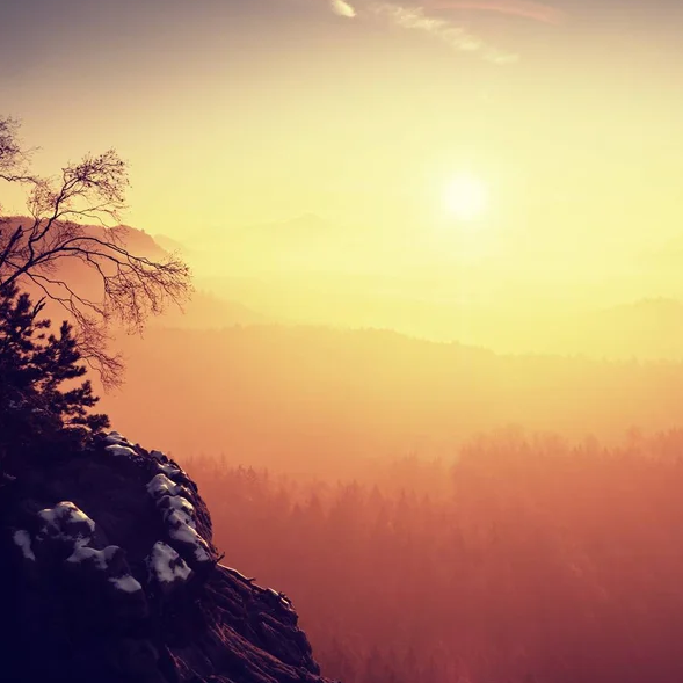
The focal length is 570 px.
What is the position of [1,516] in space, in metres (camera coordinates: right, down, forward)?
(-10.09, 5.20, 16.82)

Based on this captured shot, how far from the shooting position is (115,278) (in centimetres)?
1759

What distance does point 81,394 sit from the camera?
19.6 m

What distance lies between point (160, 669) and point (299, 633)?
7.70m

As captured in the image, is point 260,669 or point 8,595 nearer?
point 8,595

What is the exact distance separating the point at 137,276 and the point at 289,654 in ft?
48.1

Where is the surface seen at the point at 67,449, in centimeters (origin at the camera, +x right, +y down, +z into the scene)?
(-939, 370, 1942)

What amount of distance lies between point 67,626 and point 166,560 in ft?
9.89

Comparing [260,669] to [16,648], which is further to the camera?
[260,669]

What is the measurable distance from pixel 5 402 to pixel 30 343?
80.9 inches

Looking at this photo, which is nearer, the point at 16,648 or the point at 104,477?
the point at 16,648

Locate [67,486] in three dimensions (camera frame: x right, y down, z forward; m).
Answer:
(-9.01, 4.77, 18.65)

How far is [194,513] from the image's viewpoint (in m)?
19.9

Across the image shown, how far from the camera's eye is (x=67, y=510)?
1685 centimetres

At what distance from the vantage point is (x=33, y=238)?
17276 mm

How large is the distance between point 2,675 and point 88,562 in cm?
330

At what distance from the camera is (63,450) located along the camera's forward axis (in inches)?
760

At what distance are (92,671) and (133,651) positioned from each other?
1115 mm

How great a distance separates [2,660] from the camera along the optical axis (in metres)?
15.2

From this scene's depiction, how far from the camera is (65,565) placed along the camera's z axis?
15863 millimetres

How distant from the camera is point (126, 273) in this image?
17673 millimetres
